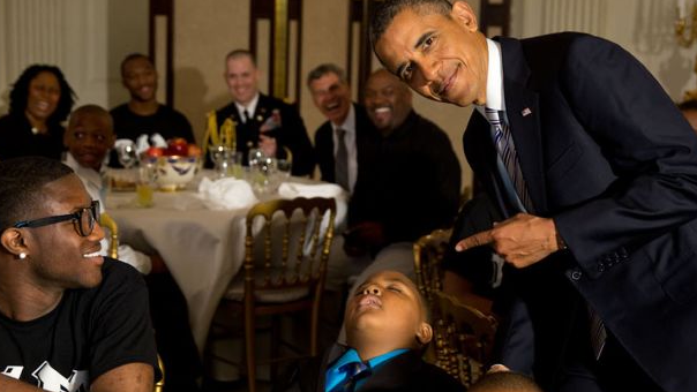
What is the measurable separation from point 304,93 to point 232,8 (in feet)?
2.38

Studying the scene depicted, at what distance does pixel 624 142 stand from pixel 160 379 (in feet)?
3.55

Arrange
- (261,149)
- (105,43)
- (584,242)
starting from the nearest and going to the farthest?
1. (584,242)
2. (261,149)
3. (105,43)

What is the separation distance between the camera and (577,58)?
210cm

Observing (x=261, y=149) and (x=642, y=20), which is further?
(x=642, y=20)

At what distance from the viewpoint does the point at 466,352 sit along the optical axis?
283cm

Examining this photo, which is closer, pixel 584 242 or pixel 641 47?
pixel 584 242

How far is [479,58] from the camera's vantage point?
2.20 metres

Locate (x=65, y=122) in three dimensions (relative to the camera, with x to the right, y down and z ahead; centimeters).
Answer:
(-180, -47, 748)

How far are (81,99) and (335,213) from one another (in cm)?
451

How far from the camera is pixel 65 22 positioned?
849 cm

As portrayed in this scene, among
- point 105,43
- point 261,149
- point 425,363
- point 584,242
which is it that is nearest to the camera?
point 584,242

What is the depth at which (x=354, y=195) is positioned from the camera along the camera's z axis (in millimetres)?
5238

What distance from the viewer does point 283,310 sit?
4833 mm

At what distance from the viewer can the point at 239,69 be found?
6281mm

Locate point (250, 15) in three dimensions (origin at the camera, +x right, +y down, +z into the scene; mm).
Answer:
(-624, -1158, 7495)

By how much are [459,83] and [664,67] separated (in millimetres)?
5225

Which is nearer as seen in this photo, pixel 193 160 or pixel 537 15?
pixel 193 160

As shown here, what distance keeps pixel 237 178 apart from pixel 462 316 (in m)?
2.95

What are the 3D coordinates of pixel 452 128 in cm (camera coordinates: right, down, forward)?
(68, -44, 752)

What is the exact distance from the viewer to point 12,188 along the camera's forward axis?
7.61 feet

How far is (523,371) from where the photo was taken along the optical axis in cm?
235

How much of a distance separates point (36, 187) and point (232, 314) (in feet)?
8.42
